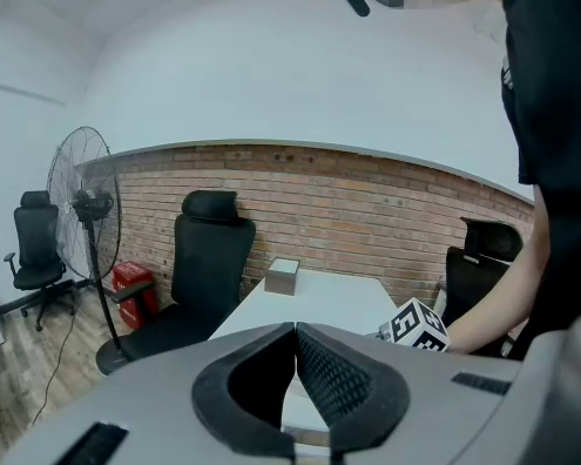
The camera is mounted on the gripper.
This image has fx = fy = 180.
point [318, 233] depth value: 100 cm
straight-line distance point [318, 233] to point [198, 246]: 70 cm
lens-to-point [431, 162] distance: 75 cm
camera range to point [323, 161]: 95 cm
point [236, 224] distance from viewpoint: 96 cm
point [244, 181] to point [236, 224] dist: 27 cm
